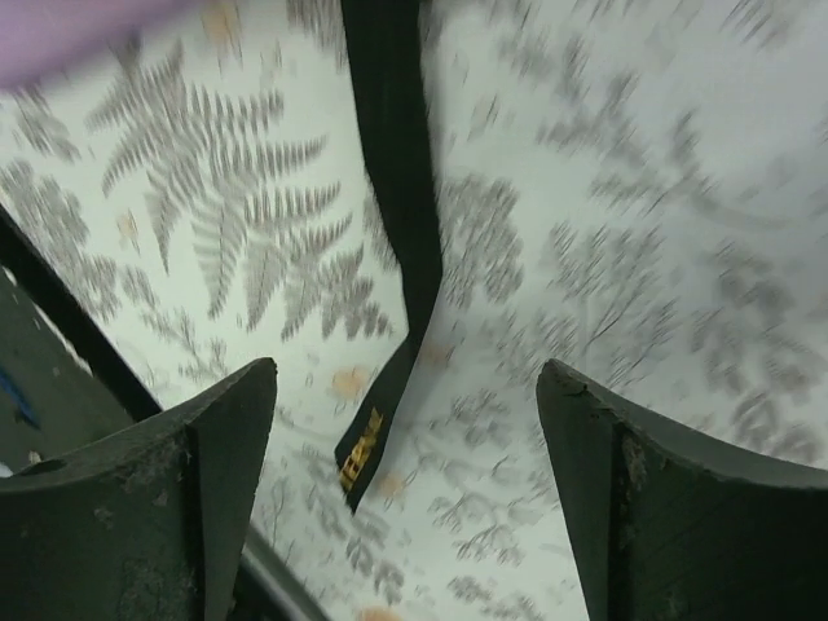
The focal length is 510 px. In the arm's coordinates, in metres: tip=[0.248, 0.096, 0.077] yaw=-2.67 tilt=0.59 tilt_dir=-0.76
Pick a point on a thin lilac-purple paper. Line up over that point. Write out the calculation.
Thin lilac-purple paper: pixel (47, 35)
Going straight down, the gripper lands at: (437, 307)
Gap right in the picture ≈ -0.163 m
Gap up in the picture ≈ 0.105 m
Picture right, in the arm's axes = (cos(yaw), sin(yaw)) = (cos(-2.67), sin(-2.67)) = (-0.891, -0.454)
Picture up, in the arm's axes = (-sin(yaw), cos(yaw)) = (0.454, -0.891)
Move = gap right × picture right + gap up × picture up = -0.163 × (-0.891, -0.454) + 0.105 × (0.454, -0.891) = (0.193, -0.020) m
Goal = tip + move = (0.248, 0.096) + (0.193, -0.020) = (0.441, 0.076) m
Length of the move = √(0.193² + (-0.020)²) = 0.194 m
Lined up before the move (within 0.02 m)? 0.194 ≥ 0.02, so no
